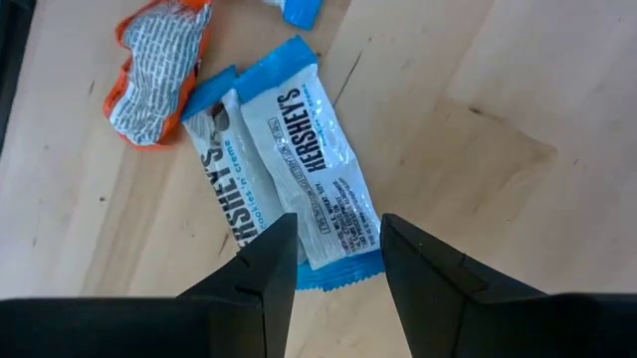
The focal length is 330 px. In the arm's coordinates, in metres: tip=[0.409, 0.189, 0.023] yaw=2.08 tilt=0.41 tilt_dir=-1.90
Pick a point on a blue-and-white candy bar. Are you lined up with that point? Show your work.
Blue-and-white candy bar: pixel (309, 189)
Where the gripper would land: (350, 230)
Offset right in the image ≈ -0.014 m
Offset up in the image ≈ 0.015 m
Image right, in the arm's axes = (cos(yaw), sin(yaw)) = (cos(2.08), sin(2.08)) = (-0.487, 0.873)
Image up, in the arm's axes = (-sin(yaw), cos(yaw)) = (-0.873, -0.487)
Move = offset right · image right + offset up · image up = -0.014 · (-0.487, 0.873) + 0.015 · (-0.873, -0.487) = (-0.006, -0.020) m
New position = tip + move = (0.409, 0.189) + (-0.006, -0.020) = (0.403, 0.169) m
Length of the move = √((-0.006)² + (-0.020)²) = 0.021 m
Lined up (within 0.02 m)? 0.021 ≥ 0.02, so no
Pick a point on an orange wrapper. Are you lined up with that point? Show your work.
Orange wrapper: pixel (154, 69)
Where the gripper would land: (350, 230)
Offset right in the image ≈ -0.073 m
Offset up in the image ≈ 0.059 m
Image right, in the arm's axes = (cos(yaw), sin(yaw)) = (cos(2.08), sin(2.08)) = (-0.487, 0.873)
Image up, in the arm's axes = (-sin(yaw), cos(yaw)) = (-0.873, -0.487)
Move = offset right · image right + offset up · image up = -0.073 · (-0.487, 0.873) + 0.059 · (-0.873, -0.487) = (-0.016, -0.092) m
New position = tip + move = (0.409, 0.189) + (-0.016, -0.092) = (0.393, 0.097) m
Length of the move = √((-0.016)² + (-0.092)²) = 0.093 m
Lined up (within 0.02 m)? 0.093 ≥ 0.02, so no
